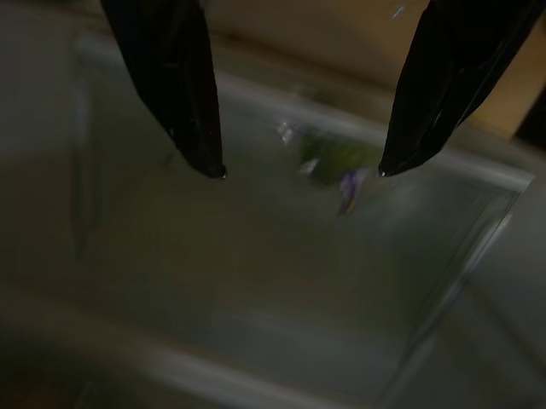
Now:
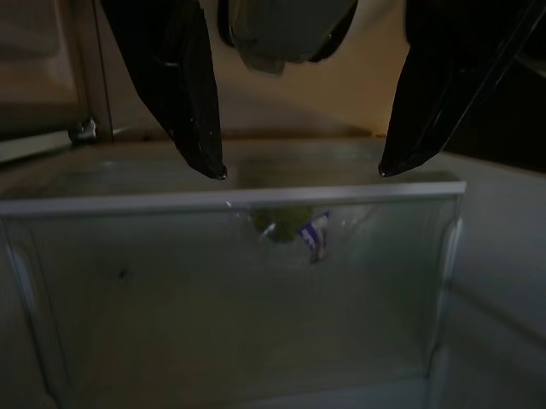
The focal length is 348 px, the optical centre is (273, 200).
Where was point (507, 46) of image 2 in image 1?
on the gripper
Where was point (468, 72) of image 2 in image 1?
on the gripper
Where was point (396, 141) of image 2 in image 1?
on the gripper
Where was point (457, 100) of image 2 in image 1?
on the gripper
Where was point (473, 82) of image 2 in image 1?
on the gripper
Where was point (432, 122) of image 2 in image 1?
on the gripper
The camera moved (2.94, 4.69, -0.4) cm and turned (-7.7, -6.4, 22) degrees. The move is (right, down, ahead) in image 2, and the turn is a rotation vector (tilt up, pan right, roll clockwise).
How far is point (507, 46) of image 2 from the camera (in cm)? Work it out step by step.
Same point in image 1: it moves with the camera, so can't triangulate
Depth by eye ~ 6.5 cm
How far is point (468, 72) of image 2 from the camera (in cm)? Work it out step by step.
Same point in image 1: it moves with the camera, so can't triangulate
Depth by eye ~ 7.0 cm
